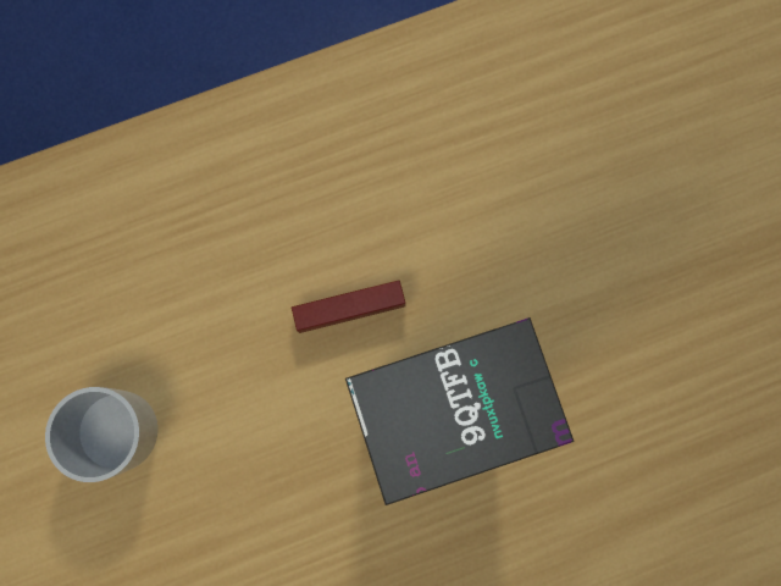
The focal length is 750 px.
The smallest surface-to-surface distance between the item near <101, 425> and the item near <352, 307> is 11.8 cm.
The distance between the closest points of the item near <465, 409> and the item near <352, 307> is 4.6 cm.
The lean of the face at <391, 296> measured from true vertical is 90°.
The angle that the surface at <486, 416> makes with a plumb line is 90°.
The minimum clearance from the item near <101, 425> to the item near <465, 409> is 14.9 cm.
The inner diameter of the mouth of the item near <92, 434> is 5.6 cm.
